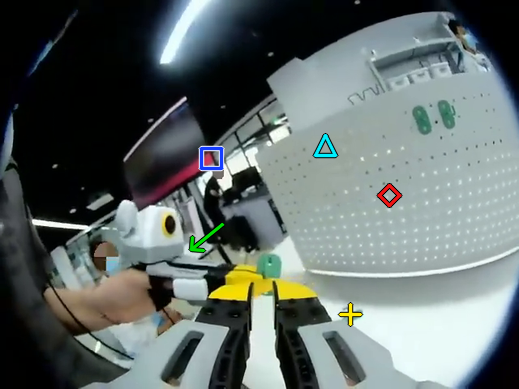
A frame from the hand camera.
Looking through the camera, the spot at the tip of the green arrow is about 84.2 centimetres away.
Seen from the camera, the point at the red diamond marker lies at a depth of 24.1 centimetres.
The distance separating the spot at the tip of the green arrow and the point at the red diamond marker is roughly 89.7 centimetres.
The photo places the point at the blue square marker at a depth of 63.2 centimetres.
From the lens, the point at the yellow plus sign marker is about 25.0 centimetres away.
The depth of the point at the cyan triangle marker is 28.8 centimetres.
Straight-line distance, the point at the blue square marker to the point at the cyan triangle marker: 46.8 centimetres.
